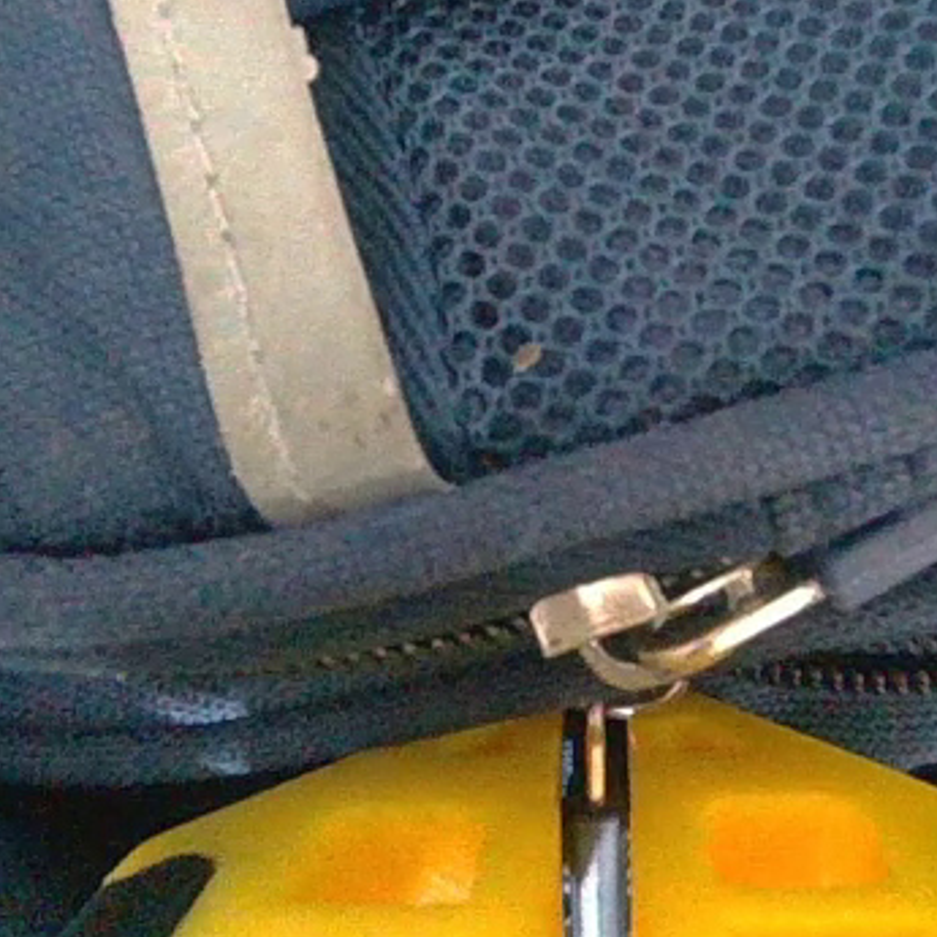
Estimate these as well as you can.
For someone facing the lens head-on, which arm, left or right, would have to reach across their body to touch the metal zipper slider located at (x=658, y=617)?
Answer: right
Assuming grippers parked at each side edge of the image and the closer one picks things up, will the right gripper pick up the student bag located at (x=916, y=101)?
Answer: yes
